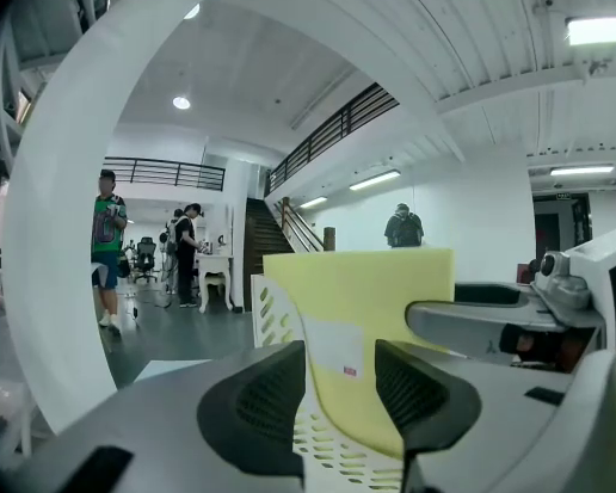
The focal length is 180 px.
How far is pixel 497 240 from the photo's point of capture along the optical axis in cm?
173.2

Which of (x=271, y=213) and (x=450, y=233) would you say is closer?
(x=450, y=233)

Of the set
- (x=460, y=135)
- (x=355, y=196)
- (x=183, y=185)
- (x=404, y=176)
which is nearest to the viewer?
(x=460, y=135)

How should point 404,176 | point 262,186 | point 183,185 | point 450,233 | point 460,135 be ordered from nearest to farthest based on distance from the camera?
point 460,135
point 450,233
point 404,176
point 183,185
point 262,186

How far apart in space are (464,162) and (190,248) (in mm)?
4583

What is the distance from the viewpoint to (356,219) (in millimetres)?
4154

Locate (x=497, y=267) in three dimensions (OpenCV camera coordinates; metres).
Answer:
(2.644, 0.293, 1.714)

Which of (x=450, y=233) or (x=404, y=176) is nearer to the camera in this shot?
(x=450, y=233)

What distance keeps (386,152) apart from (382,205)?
1.266 meters

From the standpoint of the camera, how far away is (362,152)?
2531mm

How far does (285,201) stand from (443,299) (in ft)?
16.166

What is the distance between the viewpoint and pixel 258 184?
695.6 cm

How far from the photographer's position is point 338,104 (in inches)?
196.12

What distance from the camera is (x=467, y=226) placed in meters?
2.125

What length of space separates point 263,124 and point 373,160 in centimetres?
508.7

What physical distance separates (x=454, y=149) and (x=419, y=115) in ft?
3.230

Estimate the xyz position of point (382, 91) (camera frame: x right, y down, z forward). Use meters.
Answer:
(1.101, -2.554, 2.255)

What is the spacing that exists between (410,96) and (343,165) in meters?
1.799

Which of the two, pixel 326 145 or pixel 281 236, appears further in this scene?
pixel 281 236

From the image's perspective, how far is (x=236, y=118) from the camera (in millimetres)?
5515

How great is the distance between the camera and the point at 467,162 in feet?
6.820

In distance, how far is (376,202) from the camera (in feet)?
12.061

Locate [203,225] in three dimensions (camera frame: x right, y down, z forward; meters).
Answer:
(-3.300, -0.679, 5.462)
